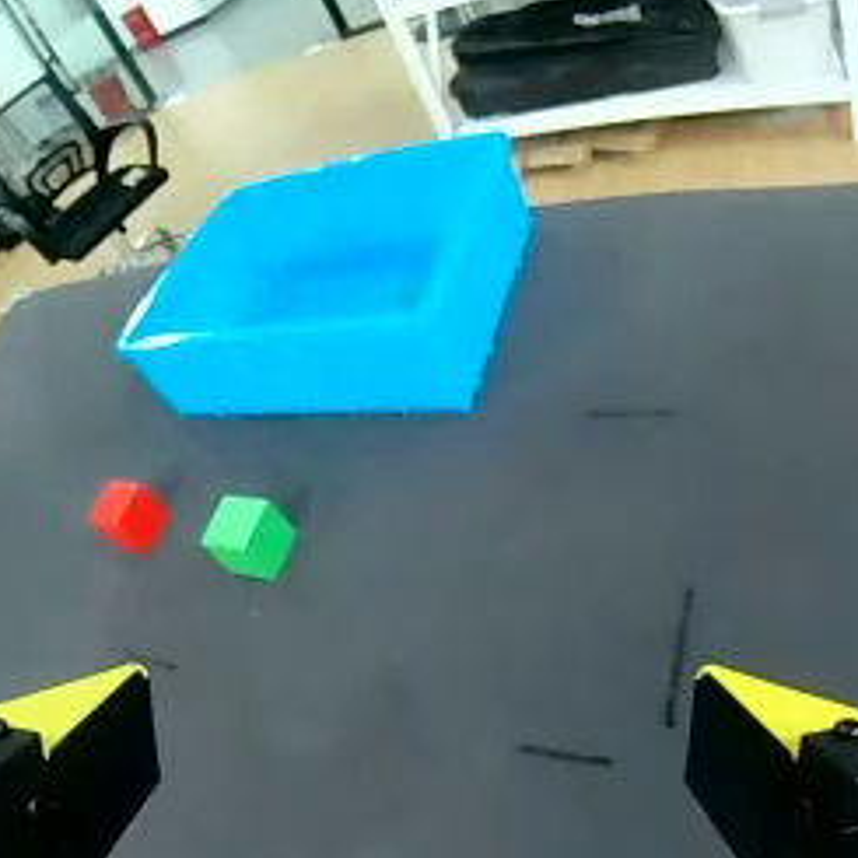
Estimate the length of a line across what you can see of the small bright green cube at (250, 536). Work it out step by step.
Actual size ≈ 4.2 cm
Endpoints: (214, 518), (289, 556)
Apparent size = √((289 − 214)² + (556 − 518)²) = 84 px
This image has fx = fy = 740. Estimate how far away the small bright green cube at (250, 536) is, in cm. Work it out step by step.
Depth = focal length × actual size ÷ apparent size = 740 × 4.2 ÷ 84 = 37.0 cm
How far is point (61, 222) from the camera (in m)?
2.027
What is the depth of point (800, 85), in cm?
149.0
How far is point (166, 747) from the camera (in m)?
0.316
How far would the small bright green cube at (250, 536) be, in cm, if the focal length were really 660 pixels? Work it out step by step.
Depth = focal length × actual size ÷ apparent size = 660 × 4.2 ÷ 84 = 33.0 cm
